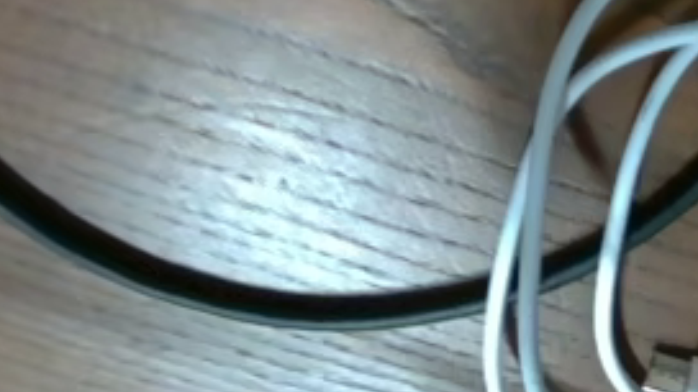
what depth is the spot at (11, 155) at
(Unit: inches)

Approximately 6.1 inches.

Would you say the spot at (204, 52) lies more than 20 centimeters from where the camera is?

no

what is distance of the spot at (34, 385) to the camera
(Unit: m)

That's 0.178 meters.

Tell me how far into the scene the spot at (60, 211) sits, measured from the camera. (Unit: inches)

Approximately 6.2 inches.

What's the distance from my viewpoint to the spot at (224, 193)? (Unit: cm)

Roughly 14.8 centimeters.

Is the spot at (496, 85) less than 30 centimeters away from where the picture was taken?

yes

